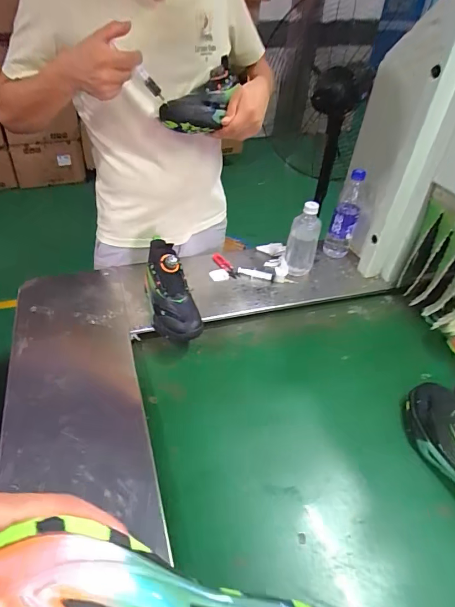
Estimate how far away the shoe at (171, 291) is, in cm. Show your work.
Edges: (151, 241), (188, 342)
Real span across the line of sight ≈ 23.0 cm
Span in pixels = sqrt((188 - 151)^2 + (342 - 241)^2) = 108 px
Focal length ≈ 390 px
Depth = focal length * real span / span in pixels = 390 * 23.0 / 108 = 83.1 cm
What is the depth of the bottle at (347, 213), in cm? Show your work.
Edges: (361, 168), (332, 257)
Real span across the line of sight ≈ 23.6 cm
Span in pixels = sqrt((361 - 332)^2 + (257 - 168)^2) = 94 px
Depth = focal length * real span / span in pixels = 390 * 23.6 / 94 = 97.9 cm
